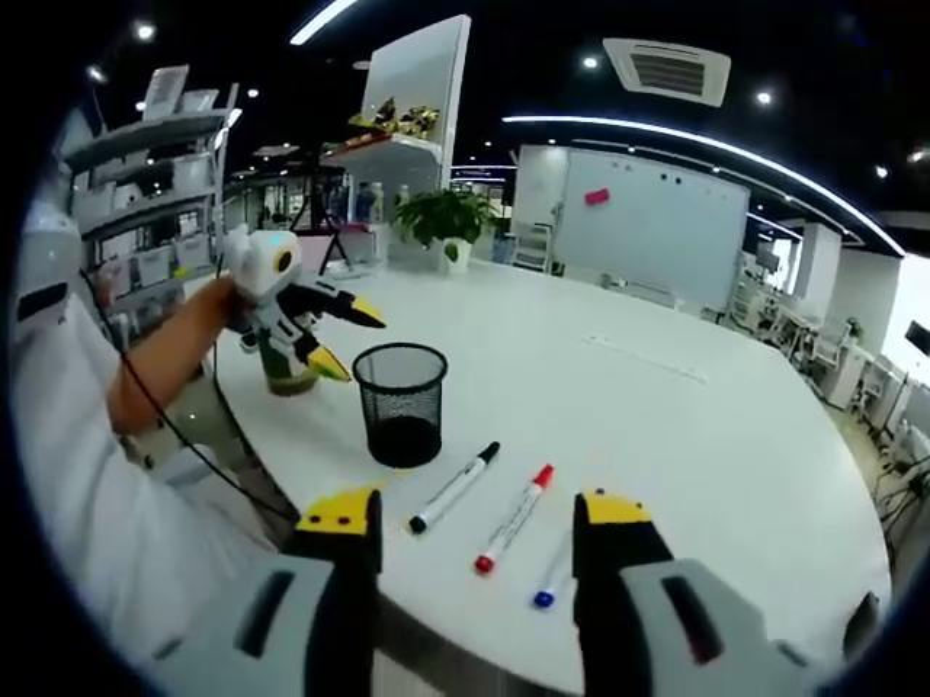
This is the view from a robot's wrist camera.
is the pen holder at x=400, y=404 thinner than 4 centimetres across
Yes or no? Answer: no
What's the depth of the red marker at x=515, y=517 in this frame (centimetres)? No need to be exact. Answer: about 22 centimetres
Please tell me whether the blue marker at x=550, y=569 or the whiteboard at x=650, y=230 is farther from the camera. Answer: the whiteboard
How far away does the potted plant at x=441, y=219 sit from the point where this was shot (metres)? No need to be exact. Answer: about 0.97 metres
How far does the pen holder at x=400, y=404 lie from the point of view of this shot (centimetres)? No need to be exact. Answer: about 24 centimetres
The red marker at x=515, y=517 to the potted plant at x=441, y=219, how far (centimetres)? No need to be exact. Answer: about 95 centimetres
